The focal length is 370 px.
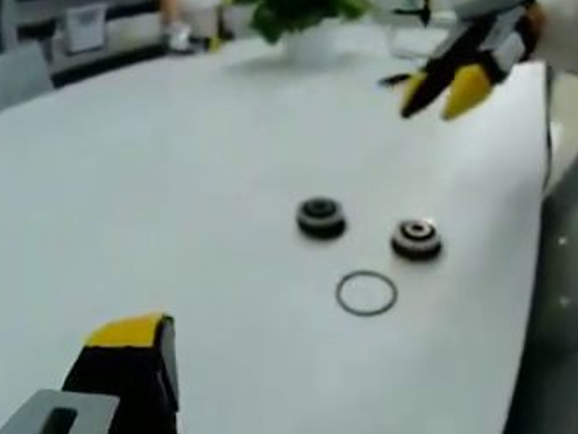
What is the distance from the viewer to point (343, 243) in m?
0.31

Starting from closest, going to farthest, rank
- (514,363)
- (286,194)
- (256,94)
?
1. (514,363)
2. (286,194)
3. (256,94)

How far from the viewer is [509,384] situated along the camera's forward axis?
181 millimetres

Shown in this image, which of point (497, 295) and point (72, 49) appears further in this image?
point (72, 49)

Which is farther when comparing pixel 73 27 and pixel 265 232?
pixel 73 27

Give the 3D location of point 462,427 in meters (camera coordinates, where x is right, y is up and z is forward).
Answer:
(0.085, -0.123, 0.167)

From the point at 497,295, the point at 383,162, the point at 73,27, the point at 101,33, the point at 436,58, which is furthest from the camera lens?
the point at 101,33

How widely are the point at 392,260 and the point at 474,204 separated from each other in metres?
0.12

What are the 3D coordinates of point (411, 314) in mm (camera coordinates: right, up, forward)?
(81, -70, 242)

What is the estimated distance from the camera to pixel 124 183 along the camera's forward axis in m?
0.42

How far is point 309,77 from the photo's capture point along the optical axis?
2.635ft

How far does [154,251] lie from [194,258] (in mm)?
41

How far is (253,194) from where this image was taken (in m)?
0.39

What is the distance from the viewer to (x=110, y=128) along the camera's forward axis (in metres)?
0.59

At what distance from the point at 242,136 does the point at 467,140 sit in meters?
0.32

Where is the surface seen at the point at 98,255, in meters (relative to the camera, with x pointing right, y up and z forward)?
(-0.180, -0.043, 0.315)

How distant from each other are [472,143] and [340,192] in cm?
22.5

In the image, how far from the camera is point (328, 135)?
0.51 m

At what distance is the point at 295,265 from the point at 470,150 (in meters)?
0.30

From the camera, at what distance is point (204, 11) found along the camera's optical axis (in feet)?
4.21

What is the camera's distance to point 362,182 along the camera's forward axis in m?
0.40

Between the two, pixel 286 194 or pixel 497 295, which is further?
pixel 286 194

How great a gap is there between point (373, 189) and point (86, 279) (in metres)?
0.30
